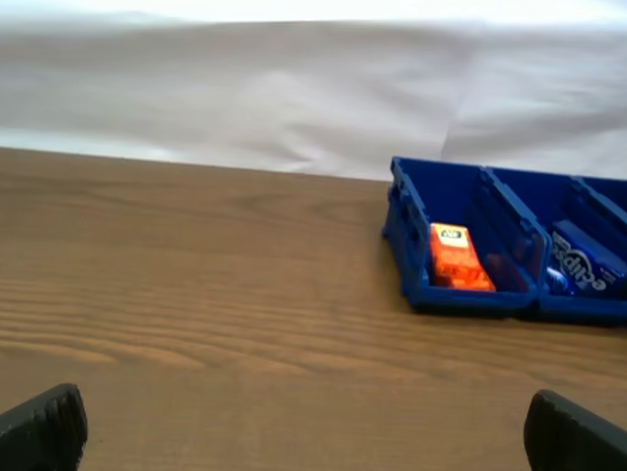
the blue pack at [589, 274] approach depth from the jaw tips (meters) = 0.294
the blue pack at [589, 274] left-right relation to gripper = right
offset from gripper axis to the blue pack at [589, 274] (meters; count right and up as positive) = [0.241, -0.126]
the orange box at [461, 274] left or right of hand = right
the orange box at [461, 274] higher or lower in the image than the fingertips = higher
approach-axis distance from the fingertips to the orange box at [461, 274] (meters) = 0.277
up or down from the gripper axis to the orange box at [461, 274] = down
